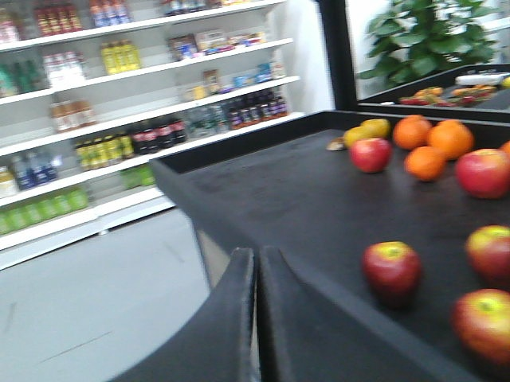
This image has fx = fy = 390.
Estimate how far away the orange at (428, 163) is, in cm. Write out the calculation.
Real span: about 8.2 cm
Edges: (409, 154), (443, 171)
Span in pixels = sqrt((443 - 409)^2 + (171 - 154)^2) = 38 px
Depth = focal length * real span / span in pixels = 390 * 8.2 / 38 = 84.2 cm
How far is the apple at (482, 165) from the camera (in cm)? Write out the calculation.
Real span: about 9.4 cm
Edges: (482, 149), (482, 197)
Span in pixels = 197 - 149 = 48 px
Depth = focal length * real span / span in pixels = 390 * 9.4 / 48 = 76.4 cm
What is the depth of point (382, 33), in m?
2.757
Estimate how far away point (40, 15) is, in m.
2.469
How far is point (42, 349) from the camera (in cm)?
167.6
